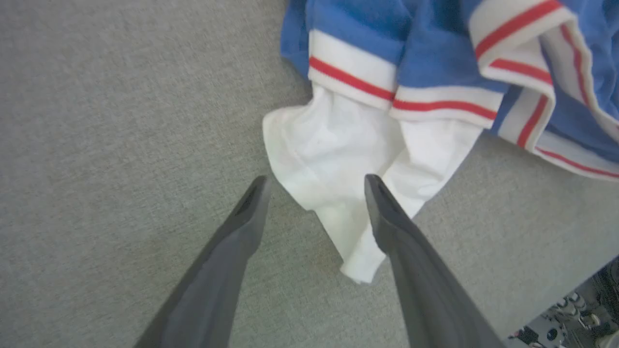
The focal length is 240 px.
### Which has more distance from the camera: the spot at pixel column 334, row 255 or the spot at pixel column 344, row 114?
spot at pixel column 334, row 255

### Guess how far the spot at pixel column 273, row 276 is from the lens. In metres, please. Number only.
0.137

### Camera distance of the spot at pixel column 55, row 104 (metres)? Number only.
0.120

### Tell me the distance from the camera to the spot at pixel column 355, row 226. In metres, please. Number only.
0.136

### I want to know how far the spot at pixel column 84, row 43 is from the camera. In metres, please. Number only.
0.124

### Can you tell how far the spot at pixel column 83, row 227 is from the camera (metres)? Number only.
0.121

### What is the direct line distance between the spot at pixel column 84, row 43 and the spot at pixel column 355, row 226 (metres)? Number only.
0.184

